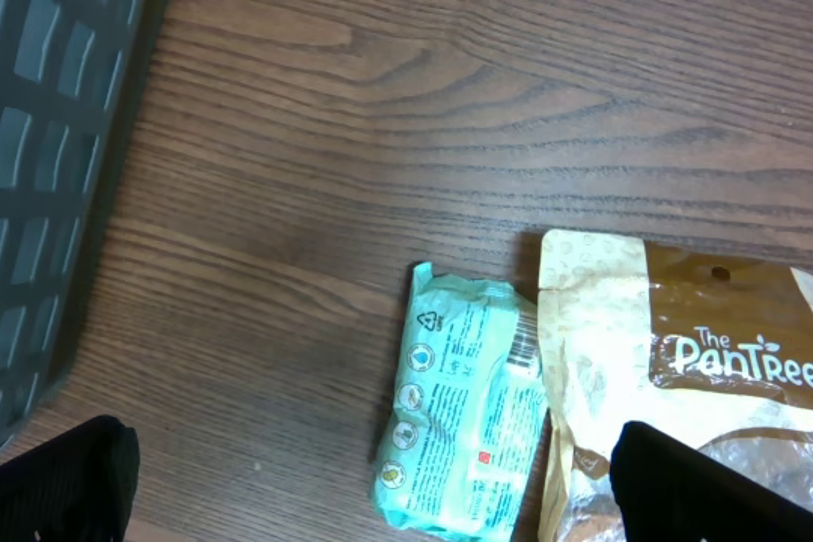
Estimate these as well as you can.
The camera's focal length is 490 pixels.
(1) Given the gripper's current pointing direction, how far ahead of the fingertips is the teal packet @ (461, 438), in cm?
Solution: 9.8 centimeters.
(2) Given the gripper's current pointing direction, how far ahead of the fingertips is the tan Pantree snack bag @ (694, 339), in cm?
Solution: 9.1 centimeters.
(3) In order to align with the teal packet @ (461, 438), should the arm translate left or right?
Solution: Right.
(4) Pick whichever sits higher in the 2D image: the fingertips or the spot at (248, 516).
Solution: The fingertips.
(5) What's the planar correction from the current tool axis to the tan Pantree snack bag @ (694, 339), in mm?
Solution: 131 millimeters right and 37 millimeters down.
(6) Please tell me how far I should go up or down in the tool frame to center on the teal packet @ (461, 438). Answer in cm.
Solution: 9.7 centimeters down.
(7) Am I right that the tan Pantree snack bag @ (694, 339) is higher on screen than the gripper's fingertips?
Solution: Yes.
